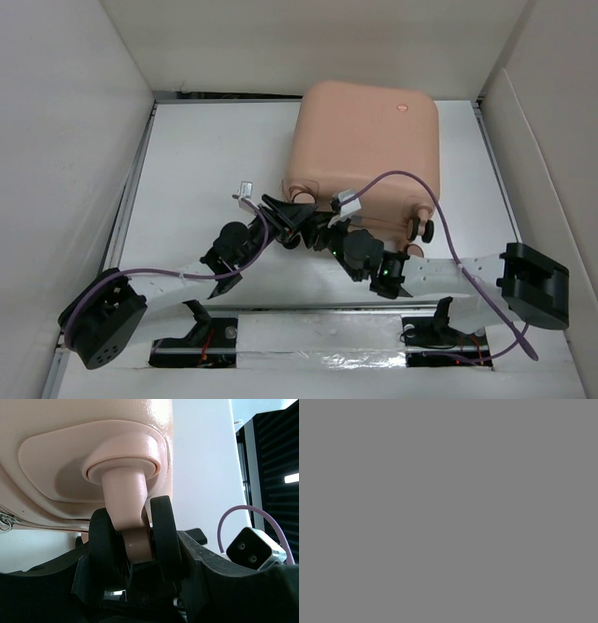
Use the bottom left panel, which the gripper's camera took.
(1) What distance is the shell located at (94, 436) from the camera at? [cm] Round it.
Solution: Roughly 8 centimetres.
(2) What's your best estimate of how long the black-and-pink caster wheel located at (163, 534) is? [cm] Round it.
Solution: 5 centimetres or so.
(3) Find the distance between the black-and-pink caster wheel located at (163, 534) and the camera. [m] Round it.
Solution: It's about 0.09 metres away.
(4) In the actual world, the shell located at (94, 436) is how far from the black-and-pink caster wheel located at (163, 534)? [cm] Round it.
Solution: They're about 6 centimetres apart.
